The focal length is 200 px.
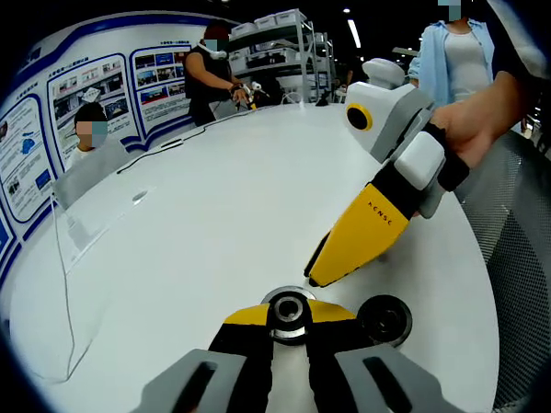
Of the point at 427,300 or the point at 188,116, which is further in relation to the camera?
the point at 188,116

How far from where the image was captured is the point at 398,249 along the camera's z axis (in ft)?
0.541

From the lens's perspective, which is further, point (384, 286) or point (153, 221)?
point (153, 221)

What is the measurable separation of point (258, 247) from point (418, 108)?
0.651ft

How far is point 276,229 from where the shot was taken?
0.217 metres

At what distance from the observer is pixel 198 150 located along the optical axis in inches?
22.81

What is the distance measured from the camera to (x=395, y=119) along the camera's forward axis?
0.119 m

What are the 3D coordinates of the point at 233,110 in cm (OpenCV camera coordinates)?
(-35.5, -78.9, 144.7)

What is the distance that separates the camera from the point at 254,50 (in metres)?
2.866

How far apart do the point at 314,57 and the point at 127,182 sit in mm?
2945

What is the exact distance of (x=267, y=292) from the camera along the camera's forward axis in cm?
15.2

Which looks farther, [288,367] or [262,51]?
[262,51]

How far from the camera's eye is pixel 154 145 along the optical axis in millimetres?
1890

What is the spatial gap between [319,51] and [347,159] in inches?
141.59

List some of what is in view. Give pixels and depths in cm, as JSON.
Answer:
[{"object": "metal wheel", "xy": [288, 311], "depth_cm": 11.7}]

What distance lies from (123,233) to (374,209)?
1.154ft

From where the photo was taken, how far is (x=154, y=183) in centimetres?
40.8

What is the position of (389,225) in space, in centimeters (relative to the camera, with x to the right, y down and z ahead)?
(5.8, 0.9, 8.7)
